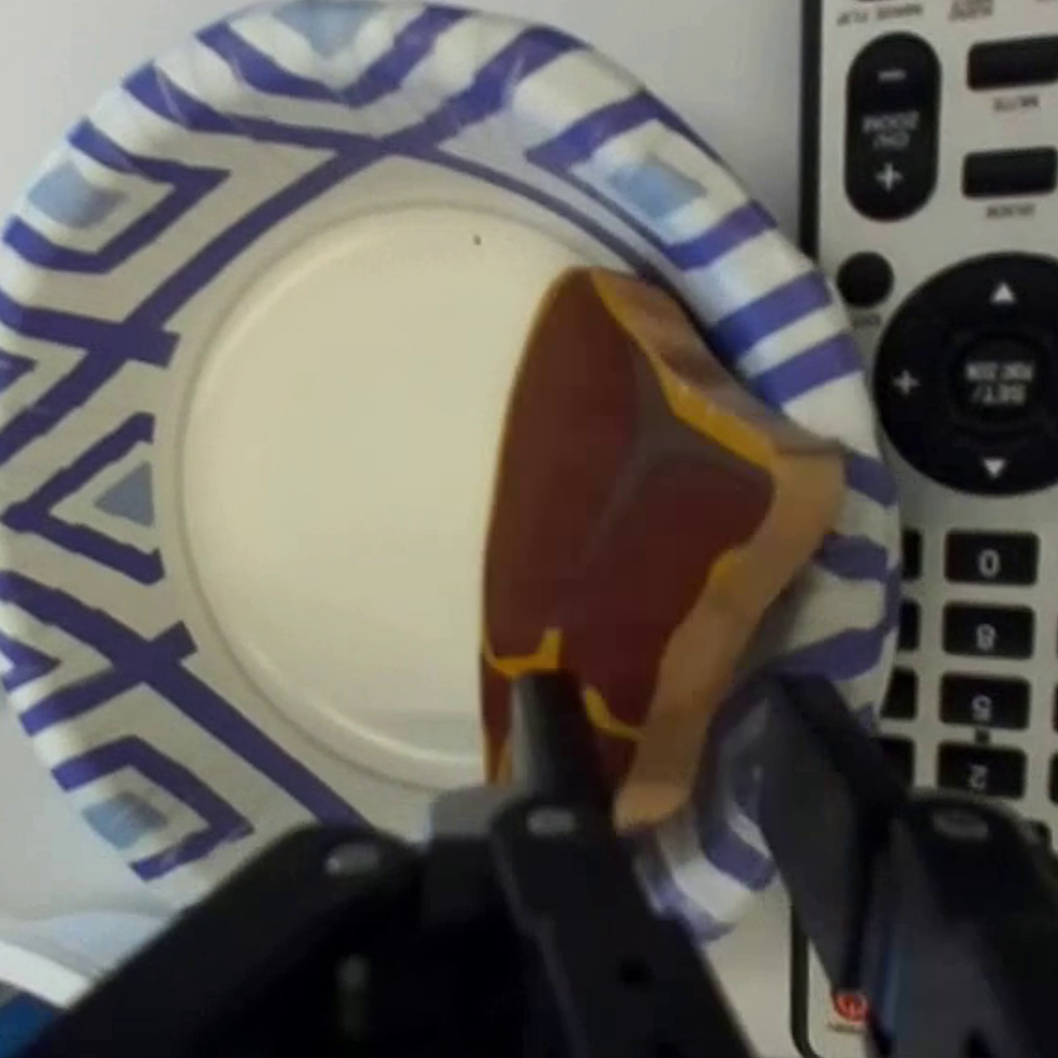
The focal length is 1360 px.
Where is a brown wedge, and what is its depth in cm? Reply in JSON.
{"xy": [613, 516], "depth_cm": 16.0}
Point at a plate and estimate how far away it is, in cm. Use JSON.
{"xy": [335, 481], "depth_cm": 23.2}
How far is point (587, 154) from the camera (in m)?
0.171
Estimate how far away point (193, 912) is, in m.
0.112
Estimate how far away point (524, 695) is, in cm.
16.0
